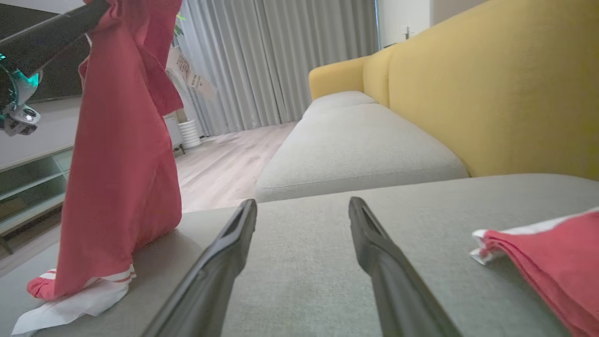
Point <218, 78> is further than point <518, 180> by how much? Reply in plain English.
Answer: Along the optical axis, point <218, 78> is offset behind point <518, 180> by 309.6cm.
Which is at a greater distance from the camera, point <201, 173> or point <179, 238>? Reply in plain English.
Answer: Between point <201, 173> and point <179, 238>, the one lying at greater depth is point <201, 173>.
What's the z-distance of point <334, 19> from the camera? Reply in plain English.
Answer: Relative to the camera, point <334, 19> sits at a depth of 296.8cm.
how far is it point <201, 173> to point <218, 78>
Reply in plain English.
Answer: Between point <201, 173> and point <218, 78>, the distance is 211.7cm.
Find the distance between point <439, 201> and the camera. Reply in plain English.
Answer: In this image, the depth of point <439, 201> is roughly 33.7cm.
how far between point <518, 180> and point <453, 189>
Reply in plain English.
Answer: The straight-line distance between point <518, 180> and point <453, 189> is 10.9cm.
